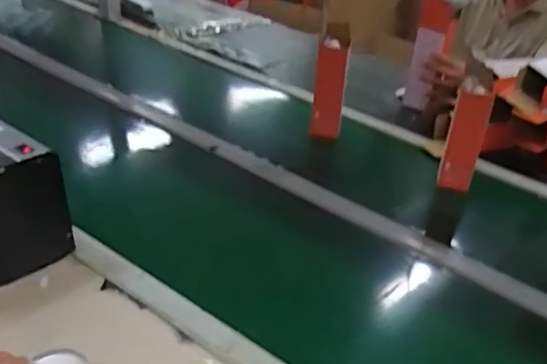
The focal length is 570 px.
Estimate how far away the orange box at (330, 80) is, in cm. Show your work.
Edge pixels: (336, 22), (322, 139)
Physical size: about 23.1 cm
Size in pixels = sqrt((336 - 322)^2 + (139 - 22)^2) = 118 px
Depth = focal length * physical size / size in pixels = 570 * 23.1 / 118 = 111.6 cm
